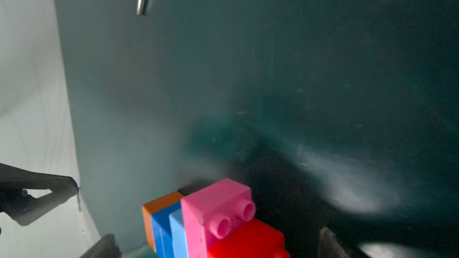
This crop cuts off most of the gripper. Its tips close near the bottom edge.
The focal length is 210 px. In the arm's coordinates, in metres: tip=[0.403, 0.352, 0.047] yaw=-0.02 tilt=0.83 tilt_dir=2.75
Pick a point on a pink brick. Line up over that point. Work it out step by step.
Pink brick: pixel (219, 207)
Where the gripper would land: (215, 247)
Error right in the picture: about -0.001 m
Error up in the picture: about 0.017 m
Picture right, in the arm's axes = (cos(yaw), sin(yaw)) = (cos(-0.02), sin(-0.02)) = (1.000, -0.020)
Picture up, in the arm's axes = (-sin(yaw), cos(yaw)) = (0.020, 1.000)
Move = error right * picture right + error up * picture up = -0.001 * (1.000, -0.020) + 0.017 * (0.020, 1.000) = (-0.001, 0.017) m
New position = tip + move = (0.403, 0.352) + (-0.001, 0.017) = (0.402, 0.369) m
Distance to move = sqrt((-0.001)^2 + 0.017^2) = 0.017 m
Lined up already (within 0.02 m)? 0.017 < 0.02, so yes
